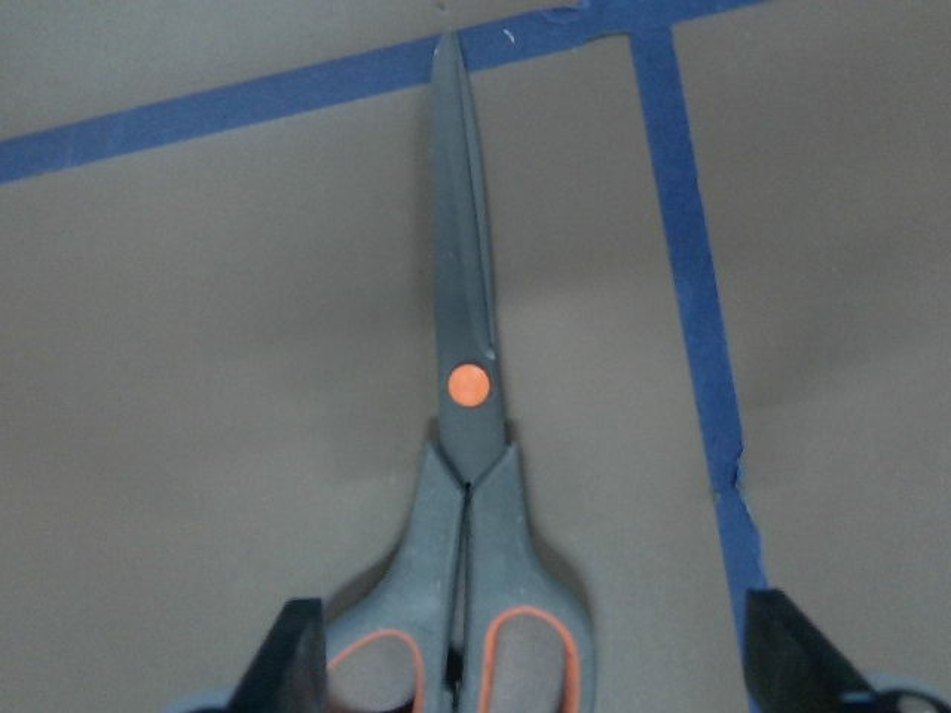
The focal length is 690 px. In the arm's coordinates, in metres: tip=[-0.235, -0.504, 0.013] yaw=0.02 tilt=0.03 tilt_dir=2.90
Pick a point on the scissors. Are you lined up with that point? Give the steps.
Scissors: pixel (467, 520)
Where the gripper would land: (527, 582)
Offset right in the image: about -0.015 m
Offset up in the image: about 0.016 m
Image right, in the arm's axes = (cos(yaw), sin(yaw)) = (cos(0.02), sin(0.02)) = (1.000, 0.020)
Image up, in the arm's axes = (-sin(yaw), cos(yaw)) = (-0.020, 1.000)
Move = offset right * image right + offset up * image up = -0.015 * (1.000, 0.020) + 0.016 * (-0.020, 1.000) = (-0.015, 0.016) m
New position = tip + move = (-0.235, -0.504) + (-0.015, 0.016) = (-0.250, -0.488) m
Distance to move = sqrt((-0.015)^2 + 0.016^2) = 0.022 m
Lined up (within 0.02 m)? 0.022 >= 0.02, so no
